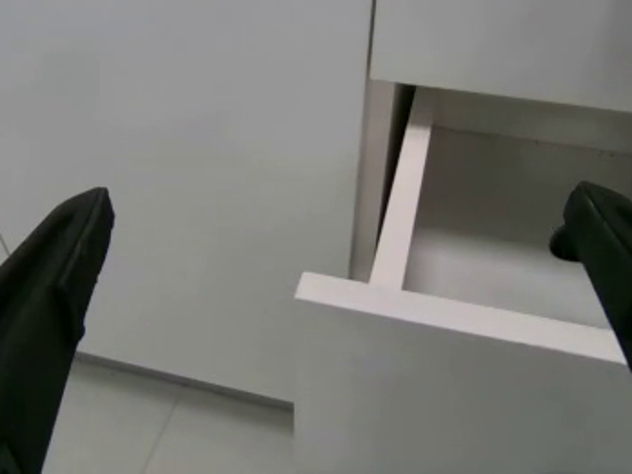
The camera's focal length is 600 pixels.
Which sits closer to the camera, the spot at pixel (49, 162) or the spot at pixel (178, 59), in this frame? The spot at pixel (178, 59) is closest.
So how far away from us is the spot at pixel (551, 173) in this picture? I'd say 62.3 cm.
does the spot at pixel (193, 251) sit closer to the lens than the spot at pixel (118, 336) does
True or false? true
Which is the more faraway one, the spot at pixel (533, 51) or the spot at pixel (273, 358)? Probably the spot at pixel (273, 358).
